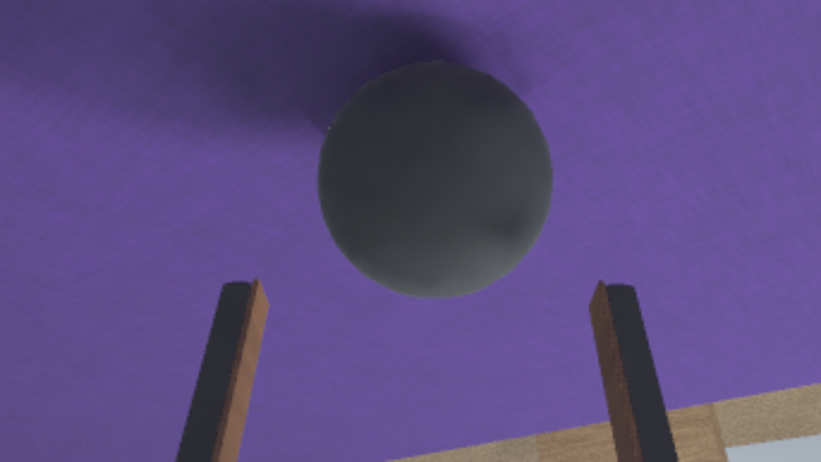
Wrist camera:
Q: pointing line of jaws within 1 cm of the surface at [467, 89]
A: No
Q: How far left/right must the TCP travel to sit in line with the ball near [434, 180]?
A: 0.1 cm to the right
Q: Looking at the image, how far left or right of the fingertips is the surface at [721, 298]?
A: 13.5 cm to the right
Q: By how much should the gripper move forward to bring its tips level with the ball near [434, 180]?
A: 1.4 cm
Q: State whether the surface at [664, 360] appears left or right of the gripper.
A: Right
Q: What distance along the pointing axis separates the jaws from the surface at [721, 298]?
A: 8.3 cm
